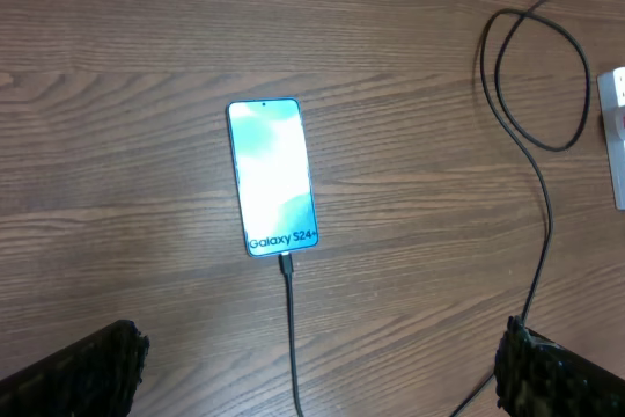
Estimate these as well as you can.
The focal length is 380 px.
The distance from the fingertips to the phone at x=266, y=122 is 32.0 cm.
